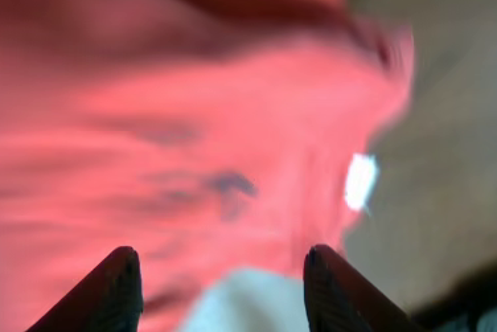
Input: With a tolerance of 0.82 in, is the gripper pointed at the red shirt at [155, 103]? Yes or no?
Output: no
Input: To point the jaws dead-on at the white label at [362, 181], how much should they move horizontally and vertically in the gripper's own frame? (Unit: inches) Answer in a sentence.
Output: To center the white label at [362, 181] on the tool axis, the gripper moves 3.6 in to the right and 3.7 in down.
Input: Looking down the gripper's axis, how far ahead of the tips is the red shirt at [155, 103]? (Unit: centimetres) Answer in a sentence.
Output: For the fingertips to be even with the red shirt at [155, 103], the arm must advance 13.0 cm.
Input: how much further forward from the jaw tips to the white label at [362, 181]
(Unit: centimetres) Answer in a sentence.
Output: Along the gripper's pointing direction, the white label at [362, 181] lies ahead of the fingertips by 16.7 cm.
